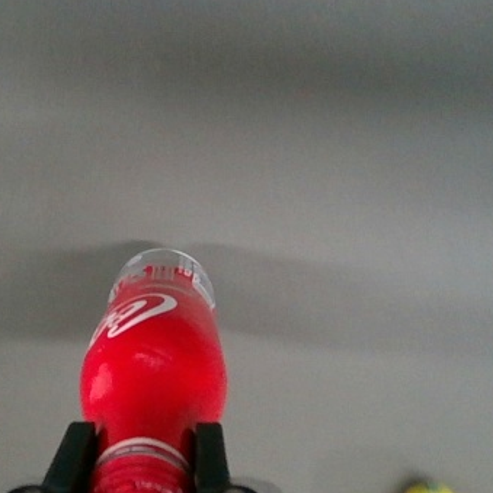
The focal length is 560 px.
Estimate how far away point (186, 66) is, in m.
0.303
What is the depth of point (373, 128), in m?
0.312
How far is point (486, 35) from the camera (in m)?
0.297
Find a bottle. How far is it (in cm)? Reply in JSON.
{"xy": [154, 374], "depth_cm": 14.6}
